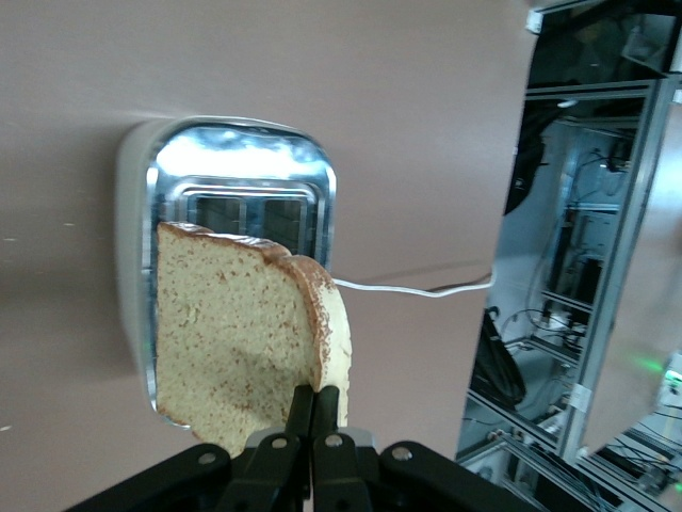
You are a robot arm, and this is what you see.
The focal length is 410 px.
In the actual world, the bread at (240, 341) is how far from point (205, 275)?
Approximately 4.0 cm.

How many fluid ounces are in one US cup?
There are 8 US fluid ounces in one US cup.

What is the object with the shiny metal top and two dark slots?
It is a toaster.

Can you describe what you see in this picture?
Black gripper fingers hold a slice of bread by a shiny toaster on a plain surface, with a metal frame and cables off to the right.

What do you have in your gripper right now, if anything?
My gripper is holding a slice of bread.

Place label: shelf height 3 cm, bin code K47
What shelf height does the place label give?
3 cm

